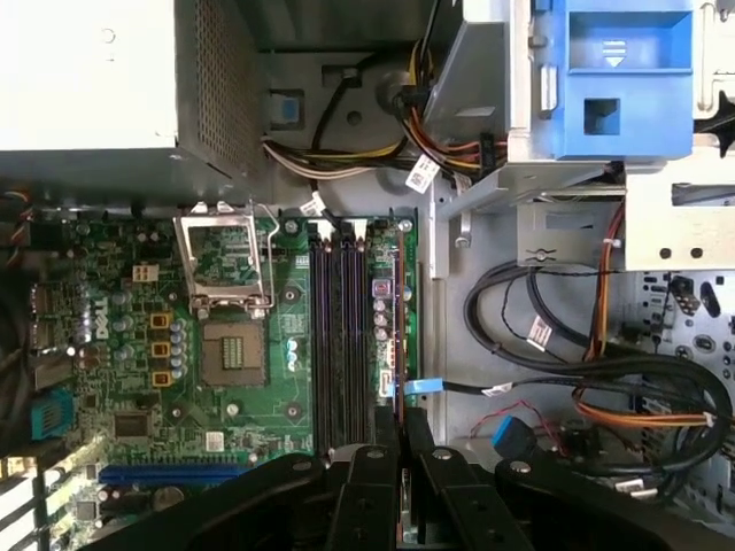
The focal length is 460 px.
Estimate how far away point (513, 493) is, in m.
0.10
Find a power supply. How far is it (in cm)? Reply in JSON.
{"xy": [105, 82], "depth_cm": 14.3}
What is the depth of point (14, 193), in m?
0.22
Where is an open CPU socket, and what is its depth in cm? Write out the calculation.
Location: (236, 351)
Endpoints: (234, 321), (234, 386)
Apparent size = 386 − 321 = 65 px
Real size ≈ 4.1 cm
Depth = focal length × real size ÷ apparent size = 460 × 4.1 ÷ 65 = 29.0 cm
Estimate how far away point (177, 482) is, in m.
0.29
